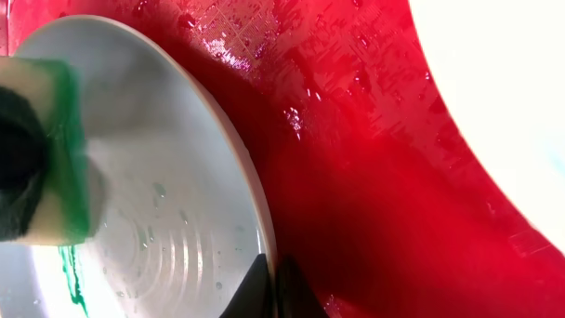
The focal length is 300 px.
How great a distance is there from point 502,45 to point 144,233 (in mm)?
133

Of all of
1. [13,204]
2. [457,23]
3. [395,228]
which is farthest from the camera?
[13,204]

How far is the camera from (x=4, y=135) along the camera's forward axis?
124mm

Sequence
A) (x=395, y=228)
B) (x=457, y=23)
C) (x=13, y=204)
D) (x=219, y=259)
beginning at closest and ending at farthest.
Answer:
(x=457, y=23), (x=395, y=228), (x=219, y=259), (x=13, y=204)

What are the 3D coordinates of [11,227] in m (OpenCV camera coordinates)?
(-0.120, 0.030, 0.130)

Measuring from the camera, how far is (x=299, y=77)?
0.313 ft

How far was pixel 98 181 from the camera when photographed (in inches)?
5.35

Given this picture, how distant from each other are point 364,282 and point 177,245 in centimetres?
7.1

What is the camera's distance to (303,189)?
0.322 feet

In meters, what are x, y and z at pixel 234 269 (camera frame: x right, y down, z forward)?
(-0.017, 0.039, 0.107)

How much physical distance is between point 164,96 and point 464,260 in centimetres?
11.1

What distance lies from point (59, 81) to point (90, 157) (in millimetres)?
37

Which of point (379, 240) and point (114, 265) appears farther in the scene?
point (114, 265)

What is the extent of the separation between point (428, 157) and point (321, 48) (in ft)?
0.145

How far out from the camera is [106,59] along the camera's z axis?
124 mm

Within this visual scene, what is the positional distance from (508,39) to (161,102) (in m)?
0.107

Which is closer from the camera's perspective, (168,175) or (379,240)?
(379,240)

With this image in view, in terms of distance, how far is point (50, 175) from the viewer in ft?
0.447

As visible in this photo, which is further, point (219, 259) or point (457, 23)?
point (219, 259)

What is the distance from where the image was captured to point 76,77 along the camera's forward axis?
0.134 metres

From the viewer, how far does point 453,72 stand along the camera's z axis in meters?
0.060

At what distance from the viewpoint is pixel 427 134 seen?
0.081 metres

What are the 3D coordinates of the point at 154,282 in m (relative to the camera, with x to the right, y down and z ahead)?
(-0.054, 0.052, 0.126)
